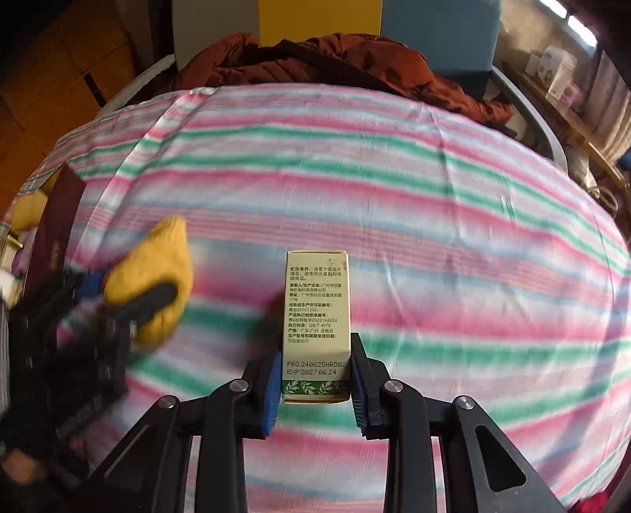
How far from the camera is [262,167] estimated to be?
0.193 m

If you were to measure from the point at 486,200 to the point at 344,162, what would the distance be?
0.451 feet

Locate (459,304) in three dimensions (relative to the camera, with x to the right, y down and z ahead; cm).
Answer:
(10.0, 2.5, 14.4)

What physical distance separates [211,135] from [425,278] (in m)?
0.245

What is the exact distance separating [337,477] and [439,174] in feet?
0.815

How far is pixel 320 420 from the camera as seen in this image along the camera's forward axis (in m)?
0.121

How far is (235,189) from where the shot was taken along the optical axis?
0.604 ft

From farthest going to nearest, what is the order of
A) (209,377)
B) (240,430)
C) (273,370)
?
1. (209,377)
2. (273,370)
3. (240,430)

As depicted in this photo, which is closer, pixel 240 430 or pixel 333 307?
pixel 240 430

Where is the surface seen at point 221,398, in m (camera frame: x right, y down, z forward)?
(-0.031, 0.043, 0.069)

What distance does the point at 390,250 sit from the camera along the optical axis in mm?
161

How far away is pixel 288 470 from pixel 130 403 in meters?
0.119

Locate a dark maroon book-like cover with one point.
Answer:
[59,220]

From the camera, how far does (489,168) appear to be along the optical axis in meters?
0.195

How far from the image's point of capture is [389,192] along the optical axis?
0.591 feet

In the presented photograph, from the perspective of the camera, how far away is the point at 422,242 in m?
0.164

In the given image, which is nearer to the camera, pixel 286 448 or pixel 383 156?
pixel 286 448

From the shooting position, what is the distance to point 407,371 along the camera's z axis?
0.424ft
